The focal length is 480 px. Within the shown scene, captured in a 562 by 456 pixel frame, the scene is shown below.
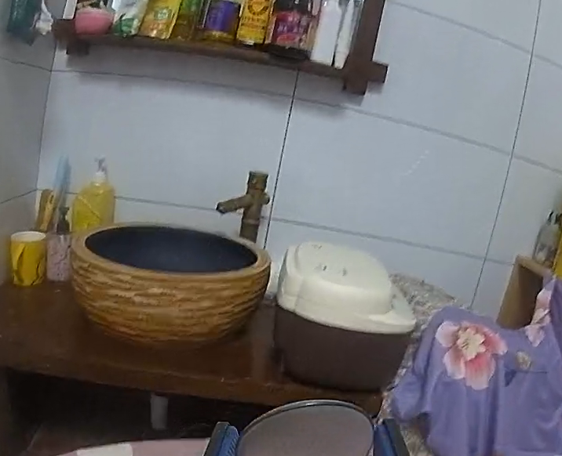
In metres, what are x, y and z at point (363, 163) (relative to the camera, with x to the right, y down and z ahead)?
(0.195, -0.159, 1.148)

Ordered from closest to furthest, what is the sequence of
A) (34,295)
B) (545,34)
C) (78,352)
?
(78,352) → (34,295) → (545,34)

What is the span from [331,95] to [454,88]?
0.314 m

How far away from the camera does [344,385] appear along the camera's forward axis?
73.8cm

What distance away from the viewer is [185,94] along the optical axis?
1.080 m

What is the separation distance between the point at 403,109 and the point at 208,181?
1.627 ft

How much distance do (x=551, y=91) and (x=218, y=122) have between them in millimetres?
883

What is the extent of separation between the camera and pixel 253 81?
1.087 m

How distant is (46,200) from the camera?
1.026 meters

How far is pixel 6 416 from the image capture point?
726 millimetres

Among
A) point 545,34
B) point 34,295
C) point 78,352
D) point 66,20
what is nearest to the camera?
point 78,352

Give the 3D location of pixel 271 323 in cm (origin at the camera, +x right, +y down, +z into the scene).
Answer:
(-1.9, 19.2, 95.2)

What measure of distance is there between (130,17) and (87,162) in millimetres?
357

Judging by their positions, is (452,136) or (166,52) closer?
(166,52)

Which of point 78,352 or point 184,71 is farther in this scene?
point 184,71

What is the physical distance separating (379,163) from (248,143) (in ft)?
1.037

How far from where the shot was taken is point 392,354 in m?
0.731

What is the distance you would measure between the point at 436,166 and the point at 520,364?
56.0cm

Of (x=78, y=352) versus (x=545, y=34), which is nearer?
(x=78, y=352)

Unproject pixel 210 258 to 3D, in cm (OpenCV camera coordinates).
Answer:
(-14.7, 6.2, 100.4)

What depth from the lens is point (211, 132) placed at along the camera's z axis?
3.615 ft

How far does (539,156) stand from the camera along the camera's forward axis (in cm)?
117.5

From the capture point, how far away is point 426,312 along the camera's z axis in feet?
3.000
